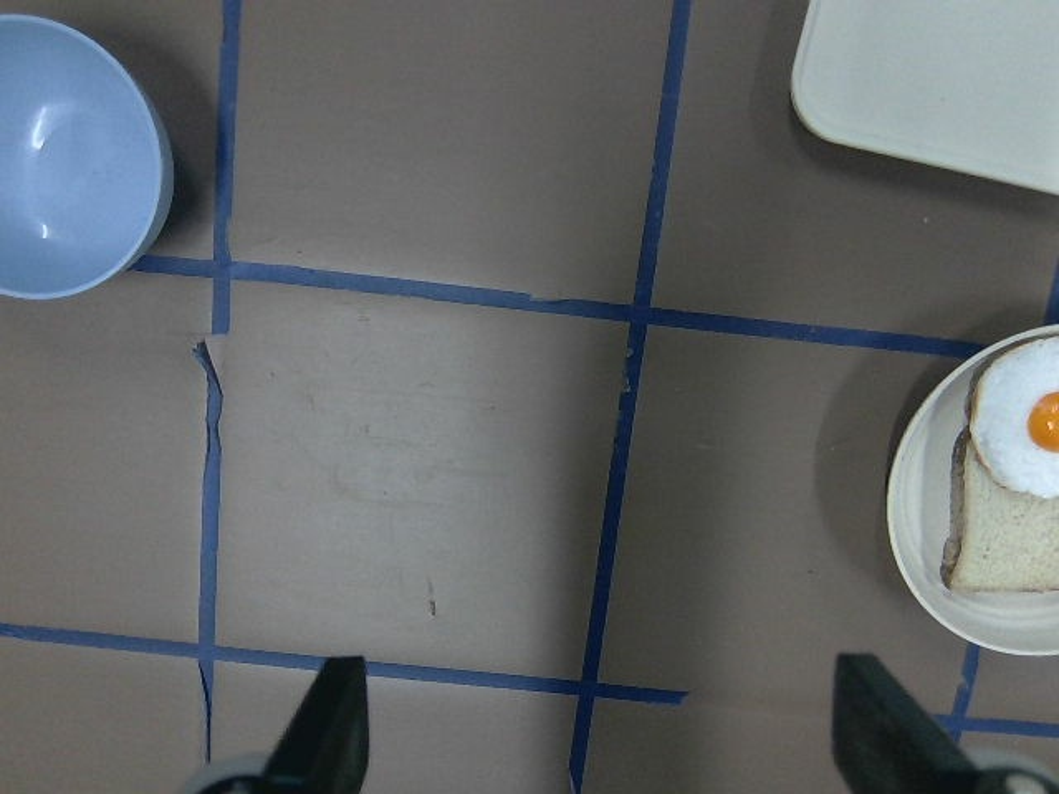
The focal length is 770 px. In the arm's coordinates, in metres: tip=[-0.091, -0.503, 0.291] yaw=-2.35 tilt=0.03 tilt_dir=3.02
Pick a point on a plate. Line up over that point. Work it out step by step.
Plate: at (1001, 621)
Spot straight below the gripper: (549, 428)
Gap right in the image: about 0.273 m
Gap up in the image: about -0.123 m
Image right, in the arm's axes = (cos(yaw), sin(yaw)) = (cos(-2.35), sin(-2.35)) = (-0.703, -0.711)
Image up, in the arm's axes = (-sin(yaw), cos(yaw)) = (0.711, -0.703)
Move = gap right * image right + gap up * image up = 0.273 * (-0.703, -0.711) + (-0.123) * (0.711, -0.703) = (-0.279, -0.108) m
Target = tip + move = (-0.091, -0.503) + (-0.279, -0.108) = (-0.370, -0.611) m
Distance to move = sqrt((-0.279)^2 + (-0.108)^2) = 0.299 m
Lined up before the move (within 0.02 m)? 0.299 >= 0.02, so no
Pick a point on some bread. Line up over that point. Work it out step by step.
Bread: at (1001, 546)
Spot straight below the gripper: (549, 428)
Gap right in the image: about 0.266 m
Gap up in the image: about -0.074 m
Image right, in the arm's axes = (cos(yaw), sin(yaw)) = (cos(-2.35), sin(-2.35)) = (-0.703, -0.711)
Image up, in the arm's axes = (-sin(yaw), cos(yaw)) = (0.711, -0.703)
Move = gap right * image right + gap up * image up = 0.266 * (-0.703, -0.711) + (-0.074) * (0.711, -0.703) = (-0.240, -0.137) m
Target = tip + move = (-0.091, -0.503) + (-0.240, -0.137) = (-0.331, -0.640) m
Distance to move = sqrt((-0.240)^2 + (-0.137)^2) = 0.276 m
Lined up before the move (within 0.02 m)? 0.276 >= 0.02, so no
